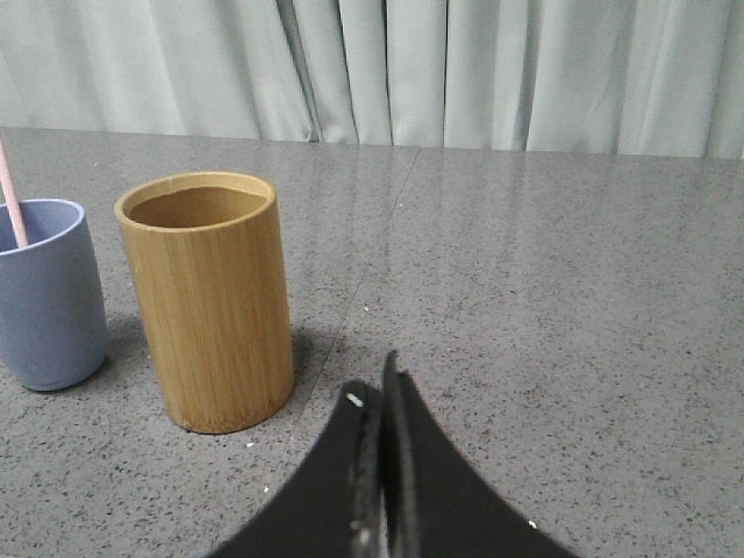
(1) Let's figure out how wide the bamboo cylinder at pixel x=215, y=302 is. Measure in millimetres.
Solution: 78
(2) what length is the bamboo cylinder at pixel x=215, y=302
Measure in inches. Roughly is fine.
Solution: 6
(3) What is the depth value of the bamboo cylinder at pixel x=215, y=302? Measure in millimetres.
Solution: 289
